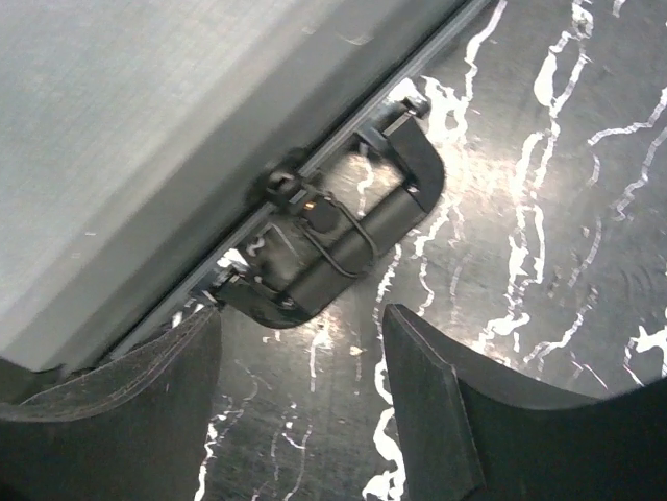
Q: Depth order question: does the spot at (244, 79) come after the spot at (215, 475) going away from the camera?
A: no
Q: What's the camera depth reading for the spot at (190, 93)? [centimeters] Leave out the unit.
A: 14.7
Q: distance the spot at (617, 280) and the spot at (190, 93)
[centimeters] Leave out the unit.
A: 25.1
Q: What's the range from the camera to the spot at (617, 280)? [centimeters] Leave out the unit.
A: 26.6
